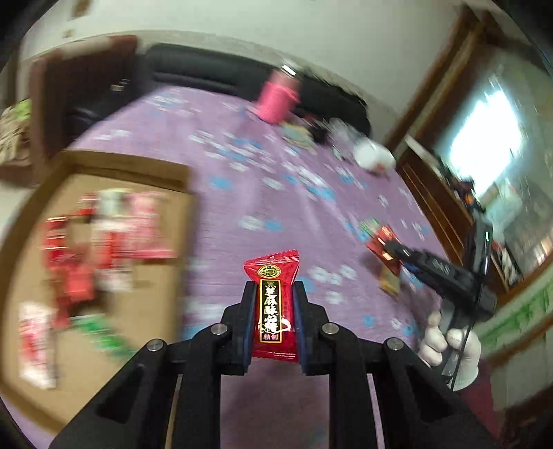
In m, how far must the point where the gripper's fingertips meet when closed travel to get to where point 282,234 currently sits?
0.16

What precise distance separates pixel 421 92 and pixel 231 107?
1617 millimetres

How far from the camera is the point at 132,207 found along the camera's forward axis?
195mm

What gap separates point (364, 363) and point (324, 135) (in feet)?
1.97

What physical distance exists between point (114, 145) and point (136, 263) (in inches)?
9.09

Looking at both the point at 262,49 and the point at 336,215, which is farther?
the point at 262,49

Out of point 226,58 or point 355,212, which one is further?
point 226,58

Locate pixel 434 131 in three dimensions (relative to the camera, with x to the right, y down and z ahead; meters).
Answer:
(1.190, -0.749, 1.116)

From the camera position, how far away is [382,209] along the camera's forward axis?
462mm

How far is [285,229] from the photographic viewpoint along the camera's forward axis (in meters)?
0.29

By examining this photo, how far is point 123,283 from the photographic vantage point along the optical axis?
156 mm

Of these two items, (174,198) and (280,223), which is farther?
(280,223)

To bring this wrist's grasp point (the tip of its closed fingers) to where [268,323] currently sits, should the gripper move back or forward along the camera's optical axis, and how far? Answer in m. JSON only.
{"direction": "back", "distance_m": 0.034}

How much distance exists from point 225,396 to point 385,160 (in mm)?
657

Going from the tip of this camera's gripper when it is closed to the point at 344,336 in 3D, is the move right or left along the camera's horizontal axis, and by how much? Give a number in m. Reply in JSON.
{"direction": "right", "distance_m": 0.027}

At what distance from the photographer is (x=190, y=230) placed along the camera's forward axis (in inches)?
9.15

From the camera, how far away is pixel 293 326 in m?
0.09

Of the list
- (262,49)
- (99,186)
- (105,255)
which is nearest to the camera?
(105,255)

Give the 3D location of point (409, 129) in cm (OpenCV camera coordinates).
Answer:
(110.8, -84.3, 133.8)

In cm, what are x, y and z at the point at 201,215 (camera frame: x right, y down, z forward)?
(-9.1, -2.1, 25.2)

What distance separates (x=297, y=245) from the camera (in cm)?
28.3

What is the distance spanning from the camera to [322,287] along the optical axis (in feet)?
0.83

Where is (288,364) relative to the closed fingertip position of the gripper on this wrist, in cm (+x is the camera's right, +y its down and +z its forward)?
(1.3, 9.2, 4.5)

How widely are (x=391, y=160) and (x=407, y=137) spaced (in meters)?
1.01

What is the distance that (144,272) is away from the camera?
0.17 m

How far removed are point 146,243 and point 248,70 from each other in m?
1.44

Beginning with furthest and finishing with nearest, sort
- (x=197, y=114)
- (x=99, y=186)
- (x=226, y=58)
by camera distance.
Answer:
1. (x=226, y=58)
2. (x=197, y=114)
3. (x=99, y=186)
